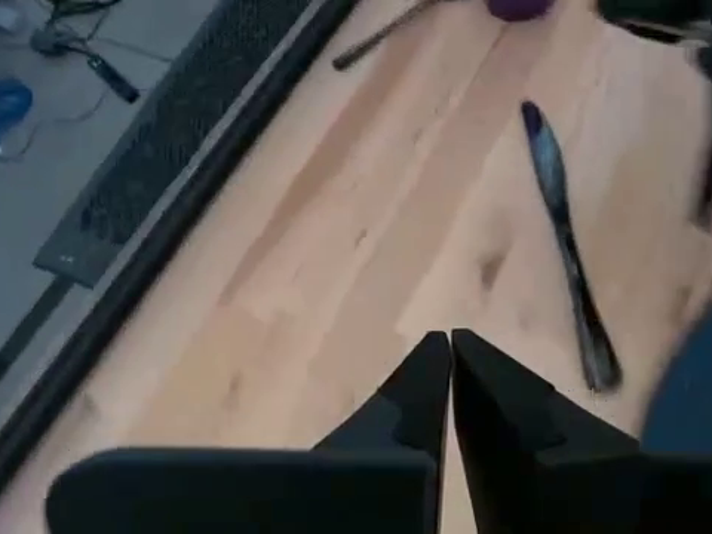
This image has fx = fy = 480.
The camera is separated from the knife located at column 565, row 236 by 31.6 centimeters.
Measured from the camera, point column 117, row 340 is 37.0 centimeters away.
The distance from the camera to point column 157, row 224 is 38.2 centimeters.
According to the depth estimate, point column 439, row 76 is 39.8 centimeters from the camera.
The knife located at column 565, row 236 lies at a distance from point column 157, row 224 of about 30.1 centimeters.
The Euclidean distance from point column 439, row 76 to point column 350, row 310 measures 21.4 centimeters.
